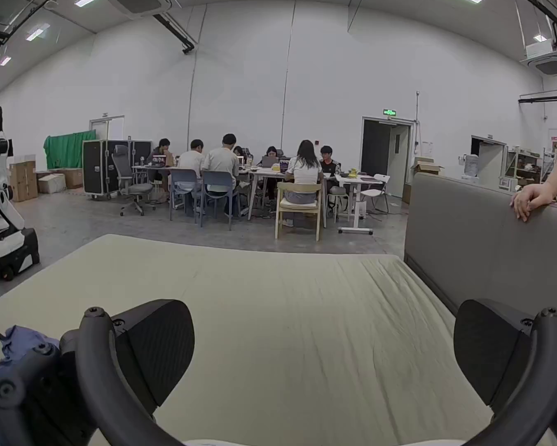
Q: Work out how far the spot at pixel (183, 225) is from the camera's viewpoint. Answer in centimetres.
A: 334.0 centimetres from the camera.
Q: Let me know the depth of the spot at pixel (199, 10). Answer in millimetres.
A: It's about 4766 millimetres away.
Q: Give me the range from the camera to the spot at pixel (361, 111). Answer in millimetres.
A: About 5298 millimetres.
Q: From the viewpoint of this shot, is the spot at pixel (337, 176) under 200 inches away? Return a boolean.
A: true
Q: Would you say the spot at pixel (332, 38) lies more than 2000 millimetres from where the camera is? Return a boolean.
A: true
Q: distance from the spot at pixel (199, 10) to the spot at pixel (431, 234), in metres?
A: They're about 7.944 metres apart.
